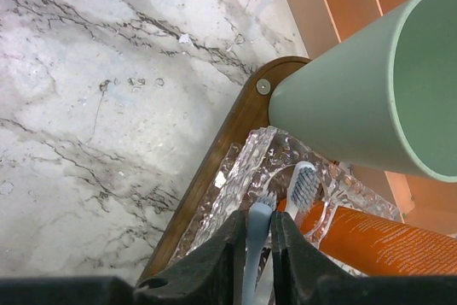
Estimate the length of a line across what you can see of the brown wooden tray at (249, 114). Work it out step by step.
True size ≈ 18.5 cm
Edges: (143, 279), (287, 57)
Size in pixels = √((287 − 143)² + (279 − 57)²) = 265 px
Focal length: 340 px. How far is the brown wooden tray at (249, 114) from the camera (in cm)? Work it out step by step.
Depth = focal length × true size / size in pixels = 340 × 18.5 / 265 = 23.7 cm
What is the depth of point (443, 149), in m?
0.179
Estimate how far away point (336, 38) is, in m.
0.256
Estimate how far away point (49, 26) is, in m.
0.202
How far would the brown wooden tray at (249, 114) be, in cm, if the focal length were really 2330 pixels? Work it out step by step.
Depth = focal length × true size / size in pixels = 2330 × 18.5 / 265 = 162.7 cm
